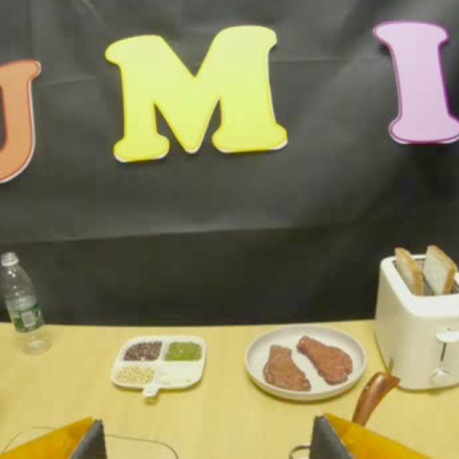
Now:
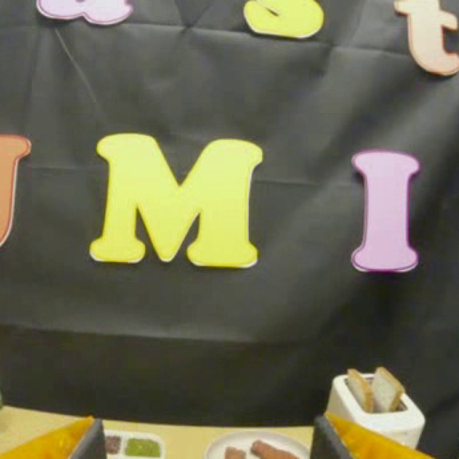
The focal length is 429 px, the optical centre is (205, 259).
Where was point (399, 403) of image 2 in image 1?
[453, 285]
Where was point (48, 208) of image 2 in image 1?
[67, 120]
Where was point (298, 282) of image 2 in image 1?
[336, 159]
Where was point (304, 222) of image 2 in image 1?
[332, 98]
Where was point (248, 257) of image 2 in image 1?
[277, 138]
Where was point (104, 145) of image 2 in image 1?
[112, 51]
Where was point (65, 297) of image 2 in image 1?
[97, 203]
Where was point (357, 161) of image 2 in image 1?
[379, 33]
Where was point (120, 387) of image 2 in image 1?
[161, 288]
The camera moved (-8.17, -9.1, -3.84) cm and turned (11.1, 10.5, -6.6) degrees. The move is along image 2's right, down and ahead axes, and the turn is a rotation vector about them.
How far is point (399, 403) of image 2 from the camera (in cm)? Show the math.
Same point in image 1: (453, 285)
Lens distortion: too large to triangulate
Depth: about 66.6 cm
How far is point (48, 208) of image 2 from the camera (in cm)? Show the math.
Same point in image 1: (67, 120)
Lens distortion: too large to triangulate
Depth: about 88.5 cm
